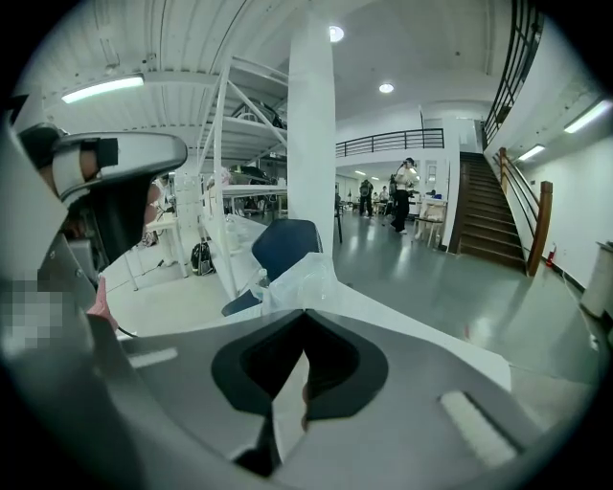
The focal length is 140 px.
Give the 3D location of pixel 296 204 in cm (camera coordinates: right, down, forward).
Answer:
(-6.9, -22.5, 89.9)

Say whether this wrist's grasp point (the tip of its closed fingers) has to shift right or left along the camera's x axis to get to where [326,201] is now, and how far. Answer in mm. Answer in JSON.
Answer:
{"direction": "right", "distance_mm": 128}

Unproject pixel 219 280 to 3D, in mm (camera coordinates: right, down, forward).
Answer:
(-1036, 488, 1530)

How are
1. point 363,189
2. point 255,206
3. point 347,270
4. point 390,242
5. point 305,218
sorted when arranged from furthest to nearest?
point 255,206 → point 363,189 → point 390,242 → point 347,270 → point 305,218

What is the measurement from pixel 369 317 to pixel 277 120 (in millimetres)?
1268

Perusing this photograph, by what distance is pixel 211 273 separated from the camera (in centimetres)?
167.9

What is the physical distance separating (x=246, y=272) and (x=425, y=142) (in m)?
6.64

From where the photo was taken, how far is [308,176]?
800mm

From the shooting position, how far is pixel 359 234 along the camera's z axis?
2607mm

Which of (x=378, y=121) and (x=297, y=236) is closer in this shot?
(x=297, y=236)

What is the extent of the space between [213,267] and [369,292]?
1.87 metres

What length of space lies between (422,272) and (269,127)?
189.9 cm

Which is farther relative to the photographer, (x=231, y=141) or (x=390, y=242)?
(x=390, y=242)

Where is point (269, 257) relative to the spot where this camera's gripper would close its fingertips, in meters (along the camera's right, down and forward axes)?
(-0.199, 0.046, 0.667)

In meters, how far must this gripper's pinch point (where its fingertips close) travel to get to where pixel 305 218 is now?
0.81

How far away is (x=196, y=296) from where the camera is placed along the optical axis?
1245 mm

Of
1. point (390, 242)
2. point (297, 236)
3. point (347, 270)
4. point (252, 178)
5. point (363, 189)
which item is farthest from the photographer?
point (363, 189)

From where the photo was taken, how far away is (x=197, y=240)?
9.801 ft

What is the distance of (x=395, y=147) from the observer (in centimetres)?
447.3

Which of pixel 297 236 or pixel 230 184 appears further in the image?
pixel 230 184

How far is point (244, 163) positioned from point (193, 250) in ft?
4.40

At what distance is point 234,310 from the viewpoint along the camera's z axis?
647mm

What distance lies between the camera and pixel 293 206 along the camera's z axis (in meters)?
0.92

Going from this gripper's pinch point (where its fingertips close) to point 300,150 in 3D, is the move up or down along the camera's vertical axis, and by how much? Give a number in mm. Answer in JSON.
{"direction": "up", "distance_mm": 584}

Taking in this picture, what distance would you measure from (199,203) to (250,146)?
173.31 inches

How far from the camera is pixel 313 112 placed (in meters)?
0.69

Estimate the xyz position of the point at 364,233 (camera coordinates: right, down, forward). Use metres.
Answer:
(1.084, -0.111, 2.636)
